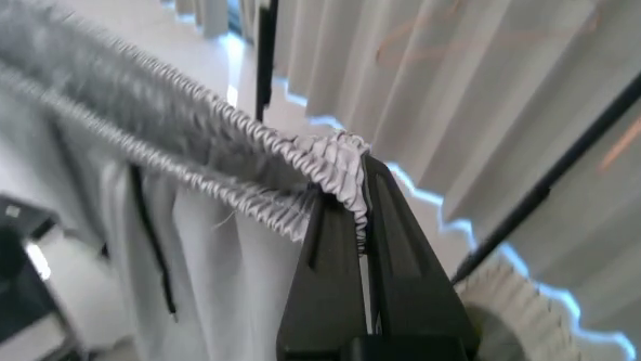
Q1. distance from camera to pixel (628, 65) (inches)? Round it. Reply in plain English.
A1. Pixel (628, 65) lies at roughly 34in from the camera.

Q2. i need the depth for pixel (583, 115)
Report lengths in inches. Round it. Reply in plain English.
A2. Pixel (583, 115) is at a depth of 39in.

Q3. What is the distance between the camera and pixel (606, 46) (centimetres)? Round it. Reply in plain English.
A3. The depth of pixel (606, 46) is 89cm.

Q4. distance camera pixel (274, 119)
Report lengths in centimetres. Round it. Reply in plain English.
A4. Pixel (274, 119) sits 175cm from the camera.

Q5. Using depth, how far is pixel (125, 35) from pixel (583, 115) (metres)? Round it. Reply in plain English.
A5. Pixel (125, 35) and pixel (583, 115) sit about 2.24m from each other.

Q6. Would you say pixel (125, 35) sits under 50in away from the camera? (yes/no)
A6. No.

